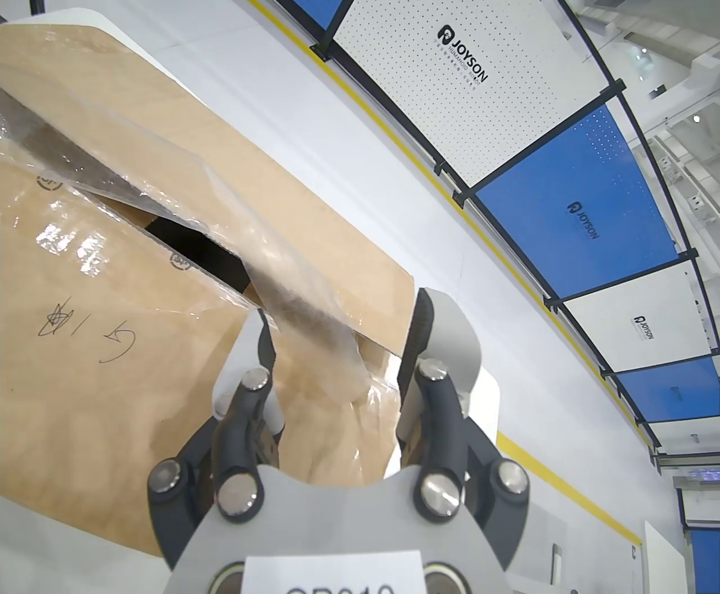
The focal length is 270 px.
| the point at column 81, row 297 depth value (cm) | 11.3 |
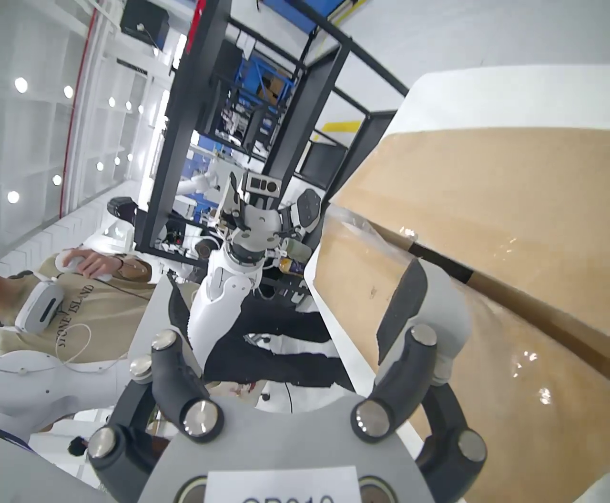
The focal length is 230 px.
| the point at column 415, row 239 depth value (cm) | 19.4 |
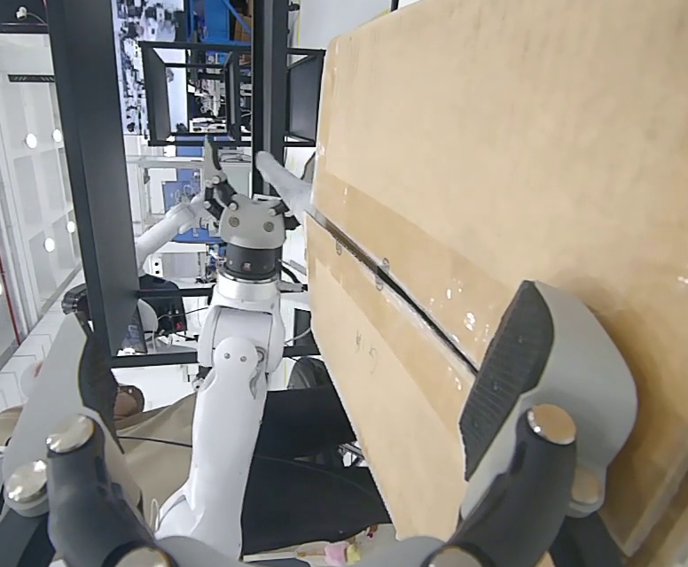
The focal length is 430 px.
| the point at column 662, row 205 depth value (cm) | 7.6 |
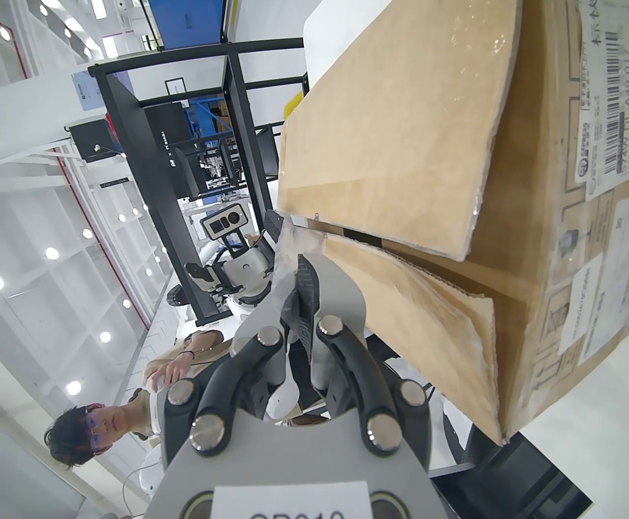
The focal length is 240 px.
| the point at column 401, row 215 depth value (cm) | 11.6 |
